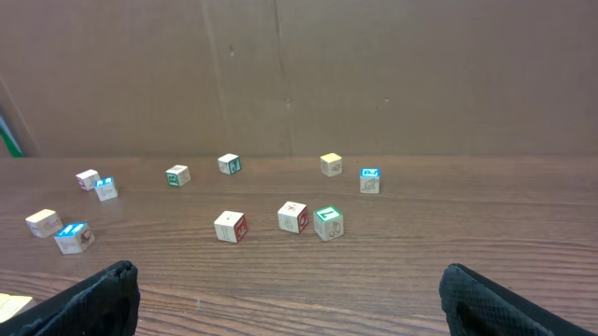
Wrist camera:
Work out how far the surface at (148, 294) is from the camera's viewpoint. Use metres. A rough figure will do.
0.34 m
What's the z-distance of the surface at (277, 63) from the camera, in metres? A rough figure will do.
0.57 m
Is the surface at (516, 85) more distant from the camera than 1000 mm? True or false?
false
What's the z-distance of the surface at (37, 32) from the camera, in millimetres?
676 mm
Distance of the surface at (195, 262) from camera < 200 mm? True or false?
false
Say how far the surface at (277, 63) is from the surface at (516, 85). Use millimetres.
411 mm
